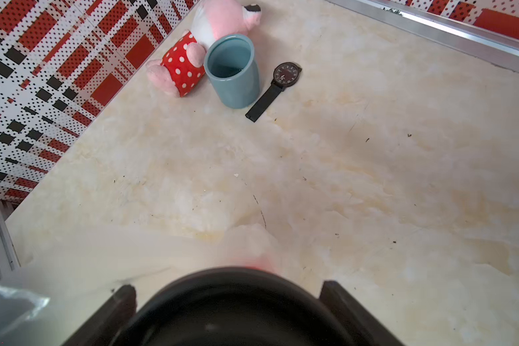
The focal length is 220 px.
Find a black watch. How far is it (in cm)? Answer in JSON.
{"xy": [287, 70], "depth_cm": 36.3}
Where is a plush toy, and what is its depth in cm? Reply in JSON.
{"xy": [223, 18], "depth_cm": 33.6}
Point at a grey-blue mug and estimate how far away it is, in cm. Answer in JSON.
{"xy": [229, 59], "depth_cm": 35.4}
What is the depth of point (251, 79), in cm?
32.7
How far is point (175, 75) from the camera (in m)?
0.36
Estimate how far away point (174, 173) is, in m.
0.38
